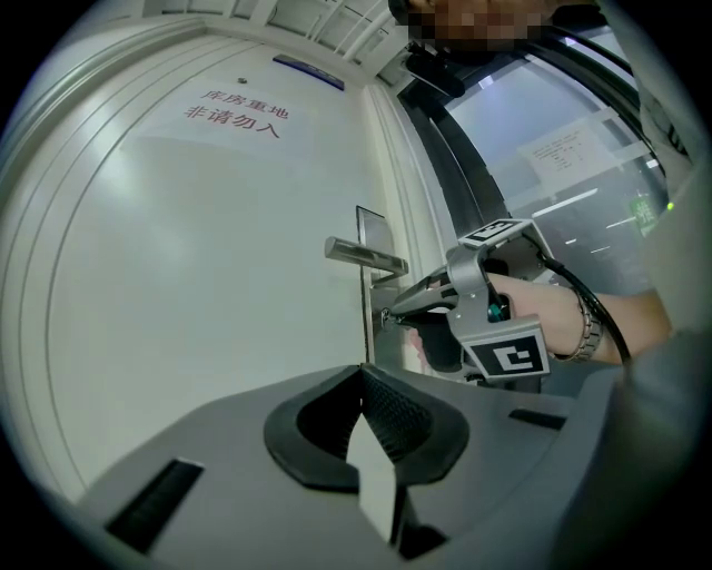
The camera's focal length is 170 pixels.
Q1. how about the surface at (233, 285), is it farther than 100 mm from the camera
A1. yes

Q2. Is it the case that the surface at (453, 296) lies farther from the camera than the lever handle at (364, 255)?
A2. no

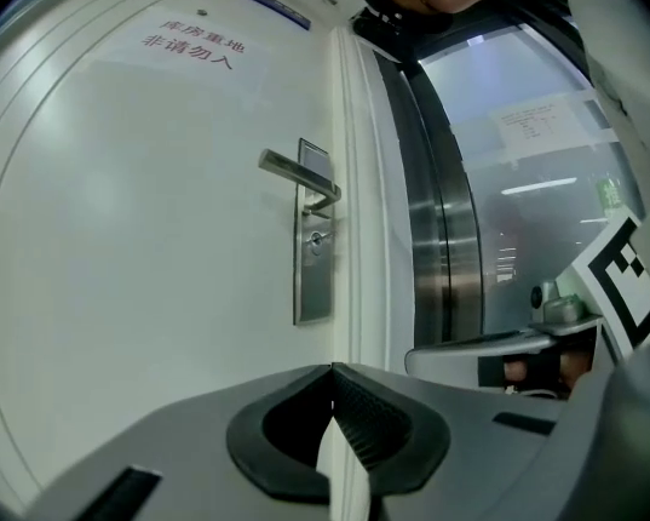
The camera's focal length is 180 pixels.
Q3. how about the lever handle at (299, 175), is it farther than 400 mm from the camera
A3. no

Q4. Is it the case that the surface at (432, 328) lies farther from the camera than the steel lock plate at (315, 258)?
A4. yes

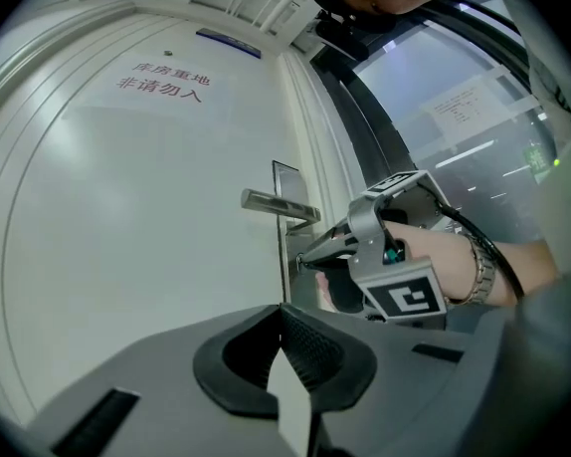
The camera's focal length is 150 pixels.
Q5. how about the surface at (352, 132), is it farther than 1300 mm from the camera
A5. no

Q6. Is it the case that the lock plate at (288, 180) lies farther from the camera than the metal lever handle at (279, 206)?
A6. yes

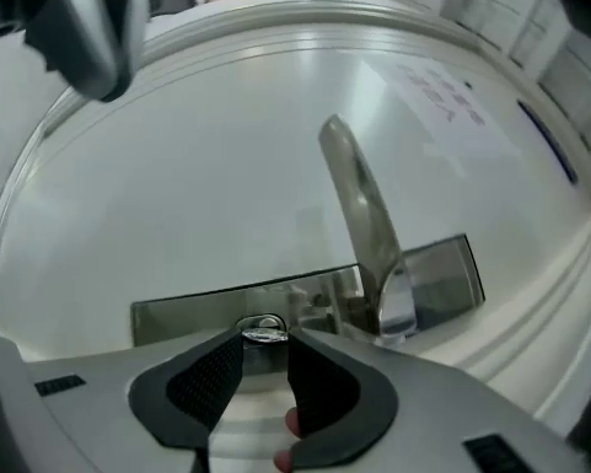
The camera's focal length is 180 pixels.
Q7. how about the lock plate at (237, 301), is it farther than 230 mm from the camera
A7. no

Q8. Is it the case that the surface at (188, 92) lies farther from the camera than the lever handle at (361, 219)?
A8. yes

